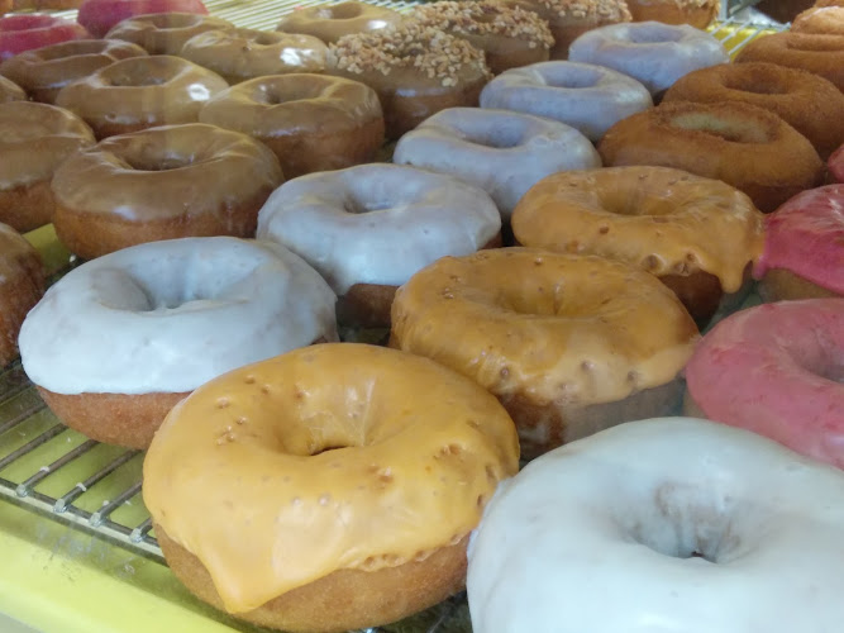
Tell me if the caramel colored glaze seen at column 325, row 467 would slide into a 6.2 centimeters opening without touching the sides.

no

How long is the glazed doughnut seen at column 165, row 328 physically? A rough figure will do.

9 centimeters

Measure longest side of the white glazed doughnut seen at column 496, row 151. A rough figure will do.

8 centimeters

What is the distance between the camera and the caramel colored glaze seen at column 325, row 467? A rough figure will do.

33 centimeters

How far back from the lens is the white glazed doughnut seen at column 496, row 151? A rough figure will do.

51 centimeters

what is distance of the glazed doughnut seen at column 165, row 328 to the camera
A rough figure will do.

39 centimeters

